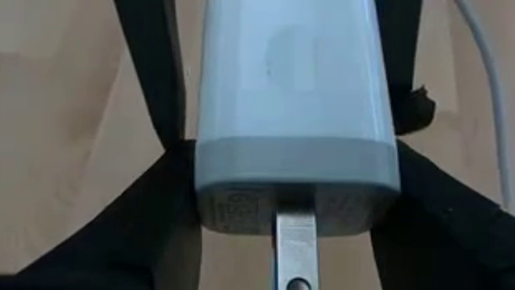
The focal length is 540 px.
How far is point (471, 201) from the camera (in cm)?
7.7
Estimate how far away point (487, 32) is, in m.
0.367
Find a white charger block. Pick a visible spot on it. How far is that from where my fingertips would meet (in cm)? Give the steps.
Where the fingertips would meet: pixel (281, 162), depth ≈ 10.9 cm
White charger block: pixel (295, 113), depth ≈ 8.1 cm
Forward = object depth - fingertip depth = 8.1 - 10.9 = -2.8 cm
Right of the fingertips ≈ -0.1 cm
Down from the fingertips ≈ -1.2 cm
Distance = sqrt(forward^2 + right^2 + down^2) = sqrt((-2.8)^2 + (-0.1)^2 + (-1.2)^2) = 3.0 cm
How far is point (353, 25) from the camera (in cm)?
9.0
